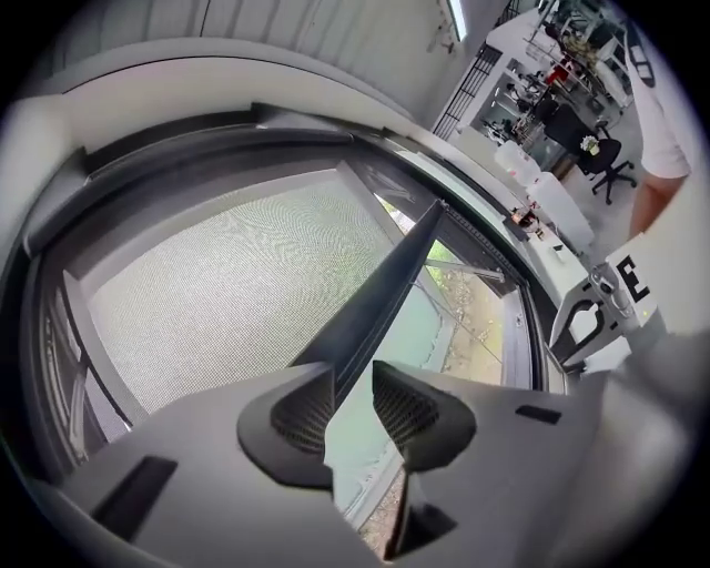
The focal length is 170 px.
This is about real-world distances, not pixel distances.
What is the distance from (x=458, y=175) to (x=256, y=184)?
85.55 inches

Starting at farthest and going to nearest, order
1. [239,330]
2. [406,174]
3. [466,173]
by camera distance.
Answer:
[466,173]
[406,174]
[239,330]

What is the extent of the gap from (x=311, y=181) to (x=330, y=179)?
0.086m

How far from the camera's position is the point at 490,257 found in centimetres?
44.4

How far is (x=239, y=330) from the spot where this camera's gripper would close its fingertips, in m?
0.255

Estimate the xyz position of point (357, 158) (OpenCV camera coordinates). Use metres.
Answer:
(0.017, -0.431, 0.502)

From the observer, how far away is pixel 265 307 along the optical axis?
295mm

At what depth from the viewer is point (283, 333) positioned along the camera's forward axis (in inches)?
11.78

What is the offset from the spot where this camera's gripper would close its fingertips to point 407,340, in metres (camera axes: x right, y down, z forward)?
(0.162, 0.127, 0.379)

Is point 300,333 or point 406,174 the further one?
point 406,174

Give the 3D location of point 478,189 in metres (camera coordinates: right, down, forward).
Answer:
(1.488, -1.104, 1.554)

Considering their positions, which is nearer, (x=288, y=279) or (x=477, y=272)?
(x=288, y=279)

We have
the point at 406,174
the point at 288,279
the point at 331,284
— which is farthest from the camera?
the point at 406,174

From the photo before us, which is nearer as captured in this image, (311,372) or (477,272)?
(311,372)

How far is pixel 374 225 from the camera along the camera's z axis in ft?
1.883

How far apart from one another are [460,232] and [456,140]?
110.19 inches

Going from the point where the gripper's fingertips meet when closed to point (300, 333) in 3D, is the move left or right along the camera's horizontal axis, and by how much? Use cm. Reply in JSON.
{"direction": "left", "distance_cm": 11.4}

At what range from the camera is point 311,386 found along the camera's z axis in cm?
8.6

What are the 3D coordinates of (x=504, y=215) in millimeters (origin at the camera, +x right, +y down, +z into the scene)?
(1761, -775, 1479)

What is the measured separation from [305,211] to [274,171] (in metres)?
0.131

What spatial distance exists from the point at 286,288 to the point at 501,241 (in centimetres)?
62.4

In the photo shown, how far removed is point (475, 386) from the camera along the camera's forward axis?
0.061 metres

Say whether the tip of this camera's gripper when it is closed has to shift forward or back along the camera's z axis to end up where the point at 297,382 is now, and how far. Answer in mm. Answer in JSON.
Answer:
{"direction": "back", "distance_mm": 30}

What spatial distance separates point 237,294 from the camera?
271 millimetres

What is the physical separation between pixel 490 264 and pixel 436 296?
23.6 centimetres

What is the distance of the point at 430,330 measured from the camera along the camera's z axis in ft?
1.905

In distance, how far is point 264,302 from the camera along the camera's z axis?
0.296 meters
